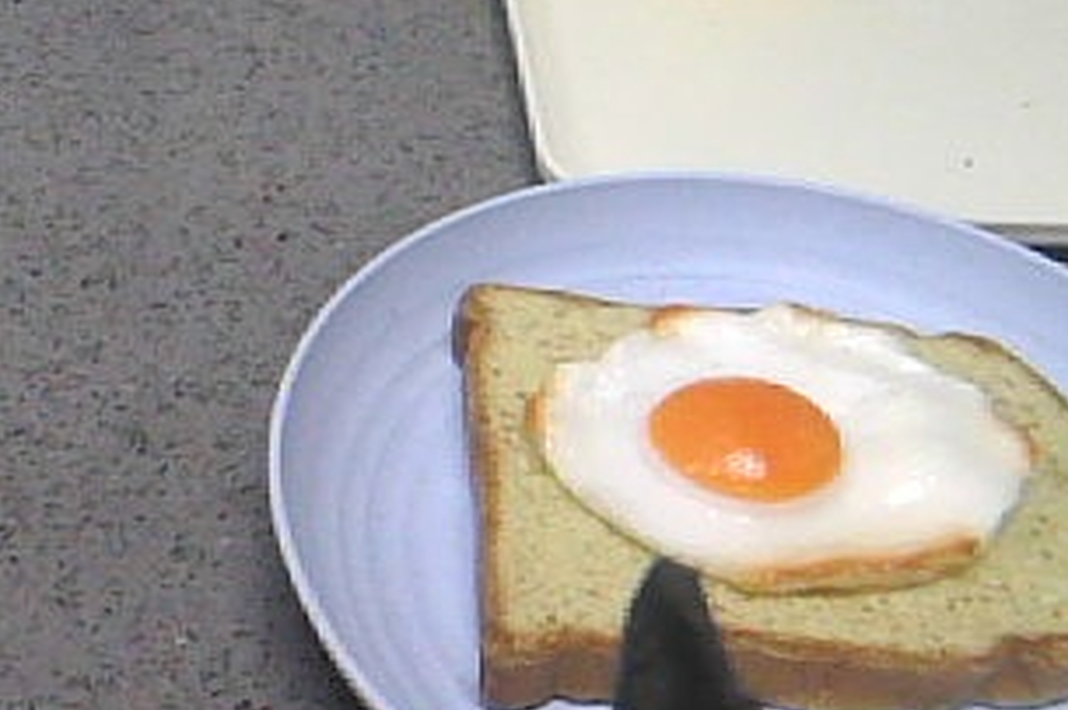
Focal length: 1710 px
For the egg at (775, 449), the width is 10 cm.
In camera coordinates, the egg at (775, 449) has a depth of 36 cm.
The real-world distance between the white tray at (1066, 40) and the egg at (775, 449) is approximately 29 cm.
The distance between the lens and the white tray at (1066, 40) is 57 cm.
